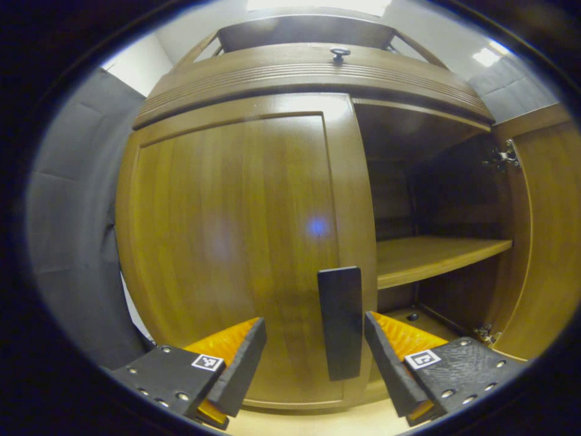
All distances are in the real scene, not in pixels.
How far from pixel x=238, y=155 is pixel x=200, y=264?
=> 12.4 centimetres
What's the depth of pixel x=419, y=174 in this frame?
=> 46.9 centimetres
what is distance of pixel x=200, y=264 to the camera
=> 17.1 centimetres
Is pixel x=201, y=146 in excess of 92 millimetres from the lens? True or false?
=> true
